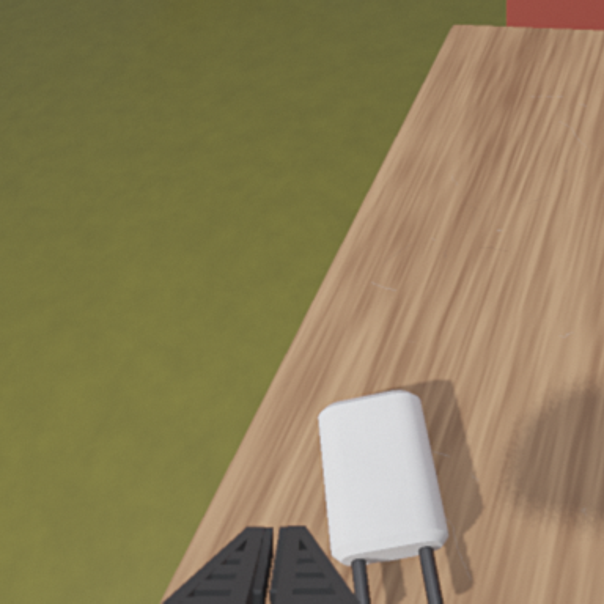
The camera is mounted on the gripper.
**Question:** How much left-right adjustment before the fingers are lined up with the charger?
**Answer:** 0.025 metres to the right

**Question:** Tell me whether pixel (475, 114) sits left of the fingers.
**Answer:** No

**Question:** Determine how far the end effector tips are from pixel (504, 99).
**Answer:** 0.237 metres

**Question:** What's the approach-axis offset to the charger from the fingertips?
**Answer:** 0.054 metres

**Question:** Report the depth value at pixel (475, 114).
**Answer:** 0.287 metres

